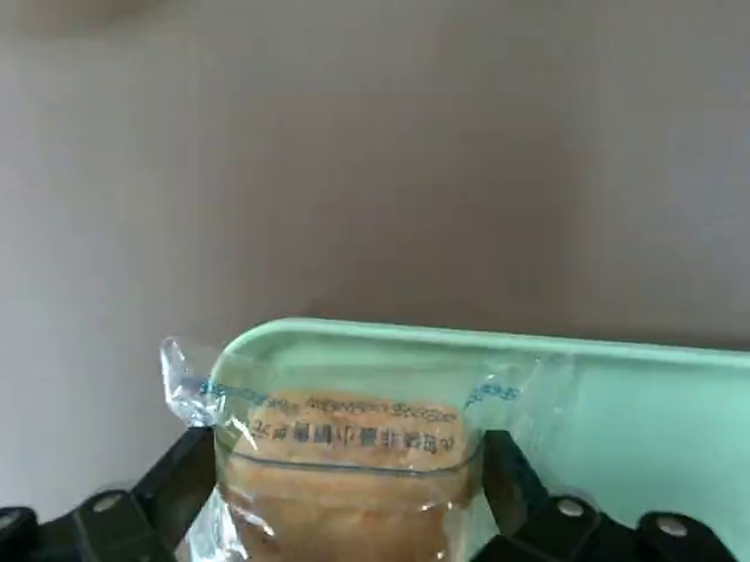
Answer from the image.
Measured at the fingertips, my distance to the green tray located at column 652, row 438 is 10.1 cm.
